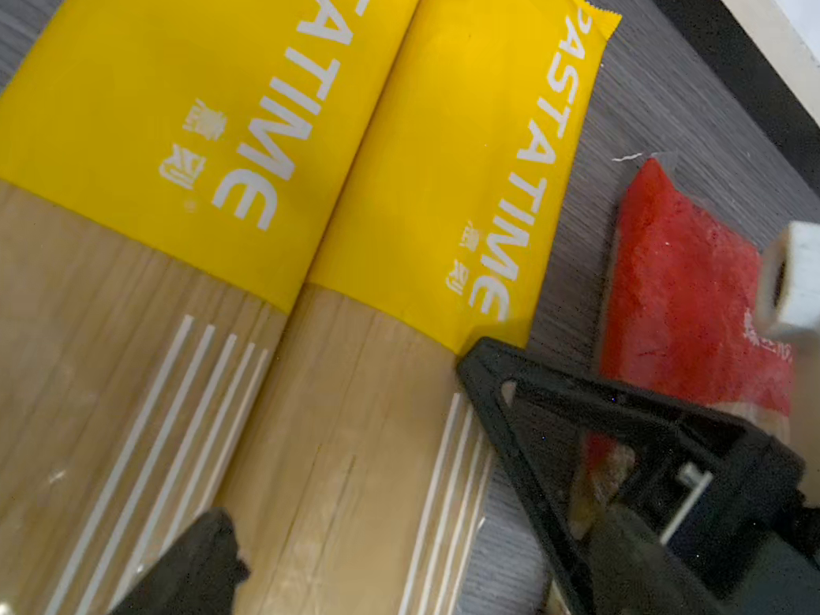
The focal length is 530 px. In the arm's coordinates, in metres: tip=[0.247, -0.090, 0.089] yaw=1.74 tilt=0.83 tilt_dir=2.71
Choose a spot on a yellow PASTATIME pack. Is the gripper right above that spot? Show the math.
Yellow PASTATIME pack: at (188, 100)
Spot straight below the gripper: (302, 481)
Gap right in the picture ≈ -0.034 m
Gap up in the picture ≈ 0.091 m
Picture right, in the arm's axes = (cos(yaw), sin(yaw)) = (cos(1.74), sin(1.74)) = (-0.168, 0.986)
Picture up, in the arm's axes = (-sin(yaw), cos(yaw)) = (-0.986, -0.168)
Move = gap right × picture right + gap up × picture up = -0.034 × (-0.168, 0.986) + 0.091 × (-0.986, -0.168) = (-0.084, -0.049) m
Goal = tip + move = (0.247, -0.090) + (-0.084, -0.049) = (0.163, -0.139) m
Distance to move = √((-0.084)² + (-0.049)²) = 0.097 m
Lined up (within 0.02 m)? 0.097 ≥ 0.02, so no
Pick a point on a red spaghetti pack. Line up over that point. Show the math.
Red spaghetti pack: at (683, 344)
Spot straight below the gripper: (302, 481)
Gap right in the picture ≈ 0.147 m
Gap up in the picture ≈ 0.033 m
Picture right, in the arm's axes = (cos(yaw), sin(yaw)) = (cos(1.74), sin(1.74)) = (-0.168, 0.986)
Picture up, in the arm's axes = (-sin(yaw), cos(yaw)) = (-0.986, -0.168)
Move = gap right × picture right + gap up × picture up = 0.147 × (-0.168, 0.986) + 0.033 × (-0.986, -0.168) = (-0.057, 0.139) m
Goal = tip + move = (0.247, -0.090) + (-0.057, 0.139) = (0.190, 0.049) m
Distance to move = √((-0.057)² + 0.139²) = 0.150 m
Lined up already (within 0.02 m)? 0.150 ≥ 0.02, so no
